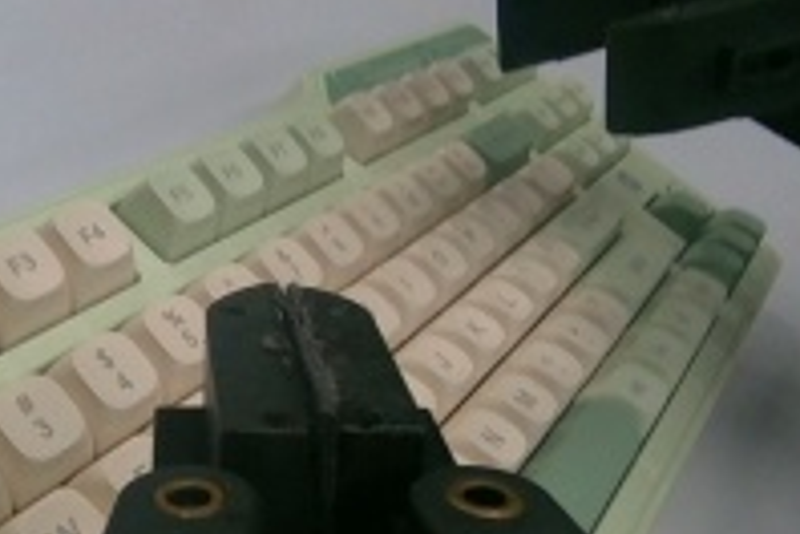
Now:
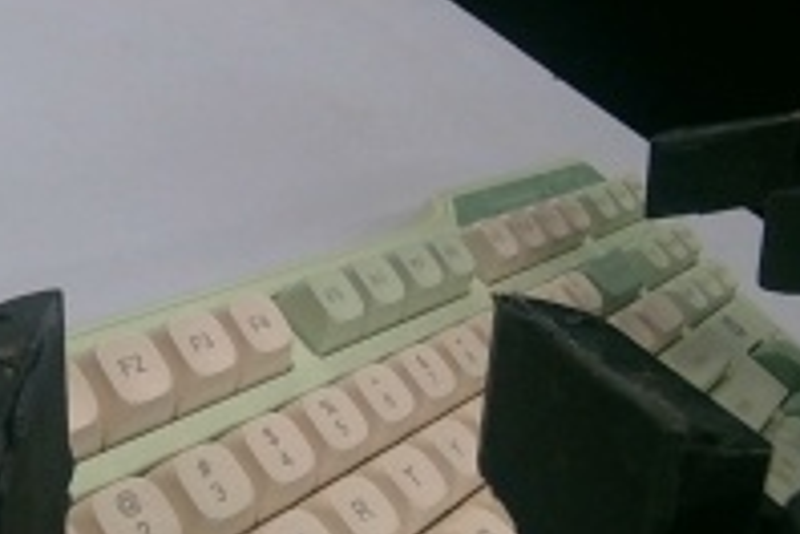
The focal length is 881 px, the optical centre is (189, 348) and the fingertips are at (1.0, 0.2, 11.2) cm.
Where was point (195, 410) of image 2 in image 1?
[23, 340]
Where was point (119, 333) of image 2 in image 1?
out of view
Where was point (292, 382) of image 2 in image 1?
[138, 295]
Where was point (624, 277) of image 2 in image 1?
[510, 142]
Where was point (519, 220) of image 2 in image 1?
[394, 92]
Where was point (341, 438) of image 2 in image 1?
[189, 351]
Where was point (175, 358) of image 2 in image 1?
out of view
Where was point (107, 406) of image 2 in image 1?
out of view
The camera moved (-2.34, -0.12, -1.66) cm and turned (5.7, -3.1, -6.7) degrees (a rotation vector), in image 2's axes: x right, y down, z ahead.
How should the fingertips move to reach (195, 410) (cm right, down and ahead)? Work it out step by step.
In image 1: (23, 340)
Lens distortion: small
Without the rotation = (23, 340) rotated by (-5.7, 3.1, 6.7) degrees = (68, 411)
Shift in x = 68 - 195 = -127 px
Pixels from centre = 68 - 189 = -121 px
Depth = (focal length · move right - pixels from centre · move ahead) / shift = (881 · (-2.34) - (-121) · (-1.66)) / (-127) = (-2061.54 - 200.86) / (-127) = -2262.4 / (-127) = 17.8 cm
Right of the camera = (x - centre x) · depth / focal length = (195 - 189) · 17.8 / 881 = 0.1 cm
Down from the camera = (y - centre y) · depth / focal length = (410 - 348) · 17.8 / 881 = 1.3 cm
Offset = (right, down, depth) - fingertips = (0.1, 1.3, 17.8) - (1.0, 0.2, 11.2) = (-0.9, 1.1, 6.6) cm
Would the fingertips close on that exact spot? no
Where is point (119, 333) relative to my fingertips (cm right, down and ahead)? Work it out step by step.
In image 1: out of view, so can't triangulate
Depth by eye ≈ 17.7 cm
Right of the camera = (x - centre x) · depth / focal length = (119 - 189) · 17.7 / 881 = -1.4 cm
Down from the camera = (y - centre y) · depth / focal length = (333 - 348) · 17.7 / 881 = -0.3 cm
Offset = (right, down, depth) - fingertips = (-1.4, -0.3, 17.7) - (1.0, 0.2, 11.2) = (-2.4, -0.5, 6.5) cm
Would the fingertips close on that exact spot? no
